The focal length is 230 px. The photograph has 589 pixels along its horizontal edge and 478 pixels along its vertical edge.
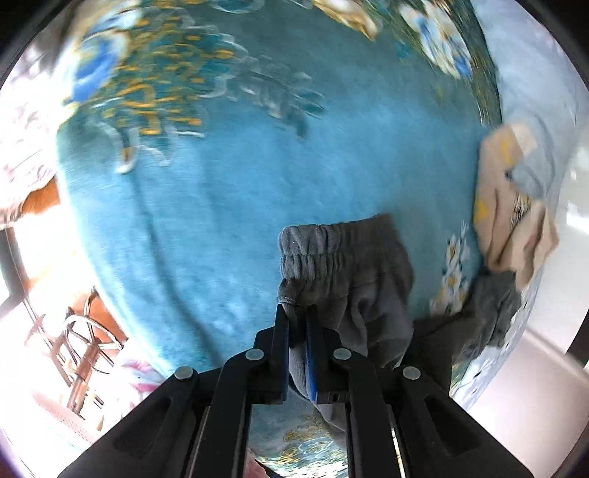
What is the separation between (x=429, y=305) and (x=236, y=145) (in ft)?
1.35

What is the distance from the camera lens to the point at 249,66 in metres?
0.17

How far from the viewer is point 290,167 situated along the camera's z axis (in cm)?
21.6

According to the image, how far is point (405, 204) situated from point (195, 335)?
0.31 meters

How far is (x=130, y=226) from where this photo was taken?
181 mm

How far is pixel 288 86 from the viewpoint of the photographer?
0.614 feet

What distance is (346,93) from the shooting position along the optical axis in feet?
0.68

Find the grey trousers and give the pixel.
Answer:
[346, 279]

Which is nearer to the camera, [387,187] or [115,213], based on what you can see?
[115,213]

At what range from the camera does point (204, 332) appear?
0.24m

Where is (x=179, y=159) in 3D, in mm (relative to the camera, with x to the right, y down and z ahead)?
(-105, -85, 180)

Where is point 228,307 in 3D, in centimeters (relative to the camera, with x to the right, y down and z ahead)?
(-7.2, 6.4, 24.2)

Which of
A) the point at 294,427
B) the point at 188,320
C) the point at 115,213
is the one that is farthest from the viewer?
the point at 294,427

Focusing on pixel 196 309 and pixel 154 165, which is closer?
pixel 154 165

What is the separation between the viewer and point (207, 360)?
25.4 cm

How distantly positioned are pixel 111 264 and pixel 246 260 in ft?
0.50

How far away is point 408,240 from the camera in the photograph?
0.30m

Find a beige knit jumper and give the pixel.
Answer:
[515,213]

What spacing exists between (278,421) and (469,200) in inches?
22.08
